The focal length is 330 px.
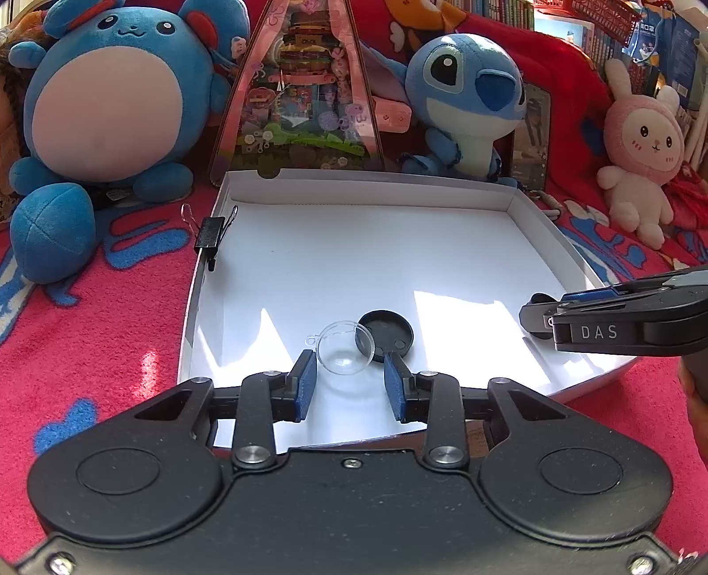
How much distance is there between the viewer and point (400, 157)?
1.065 ft

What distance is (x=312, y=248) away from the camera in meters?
0.244

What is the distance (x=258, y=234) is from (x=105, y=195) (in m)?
0.179

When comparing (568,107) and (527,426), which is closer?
(527,426)

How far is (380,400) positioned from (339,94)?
262 millimetres

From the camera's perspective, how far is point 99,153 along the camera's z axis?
205mm

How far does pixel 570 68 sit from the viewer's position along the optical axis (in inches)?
13.15

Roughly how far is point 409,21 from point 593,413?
0.434 m

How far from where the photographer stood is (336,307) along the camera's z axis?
0.207 m

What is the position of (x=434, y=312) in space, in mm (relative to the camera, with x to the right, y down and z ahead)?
(55, 22, 216)

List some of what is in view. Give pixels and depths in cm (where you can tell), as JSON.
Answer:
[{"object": "black binder clip", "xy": [211, 237], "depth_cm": 18.9}, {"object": "flat black lid", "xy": [390, 334], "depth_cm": 18.9}, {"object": "white shallow box", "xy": [354, 186], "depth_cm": 28.9}, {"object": "blue plush", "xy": [111, 111], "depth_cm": 18.8}, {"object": "pink bunny plush", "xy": [642, 151]}, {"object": "clear plastic half-sphere", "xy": [345, 350]}]

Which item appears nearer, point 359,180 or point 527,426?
point 527,426

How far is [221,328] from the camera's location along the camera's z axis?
0.179 m

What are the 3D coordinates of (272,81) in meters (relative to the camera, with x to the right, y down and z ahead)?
(-0.074, -0.184, 0.262)

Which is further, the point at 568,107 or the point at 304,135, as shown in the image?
the point at 568,107

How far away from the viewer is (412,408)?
0.331 ft

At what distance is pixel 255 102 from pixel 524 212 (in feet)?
0.960

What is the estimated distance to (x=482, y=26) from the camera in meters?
0.325
